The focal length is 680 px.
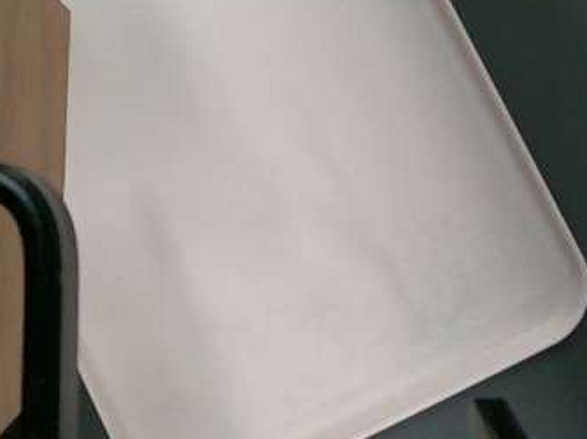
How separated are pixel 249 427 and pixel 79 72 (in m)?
0.218

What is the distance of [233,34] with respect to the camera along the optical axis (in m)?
0.374

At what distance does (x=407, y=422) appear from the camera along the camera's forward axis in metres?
0.371

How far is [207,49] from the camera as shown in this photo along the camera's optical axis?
0.374 metres

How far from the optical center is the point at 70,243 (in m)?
0.136

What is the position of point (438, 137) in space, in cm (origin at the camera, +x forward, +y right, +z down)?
(36.9, 8.0, -4.6)

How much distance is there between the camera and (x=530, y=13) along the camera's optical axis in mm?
366

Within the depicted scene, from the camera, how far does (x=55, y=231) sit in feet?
0.439

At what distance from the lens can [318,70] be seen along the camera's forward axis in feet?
1.219

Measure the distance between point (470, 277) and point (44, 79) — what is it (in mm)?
241

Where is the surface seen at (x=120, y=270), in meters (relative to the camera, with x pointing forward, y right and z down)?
(0.376, -0.095, 0.028)

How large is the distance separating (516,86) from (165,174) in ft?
0.655

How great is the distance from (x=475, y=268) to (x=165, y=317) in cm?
17.2

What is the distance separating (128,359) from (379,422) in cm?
14.1

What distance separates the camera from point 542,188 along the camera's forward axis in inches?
14.20

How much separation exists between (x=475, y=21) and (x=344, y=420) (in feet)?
0.758

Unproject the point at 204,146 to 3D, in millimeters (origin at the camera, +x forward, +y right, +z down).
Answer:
(374, -49, -41)

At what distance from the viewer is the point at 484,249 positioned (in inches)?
14.50
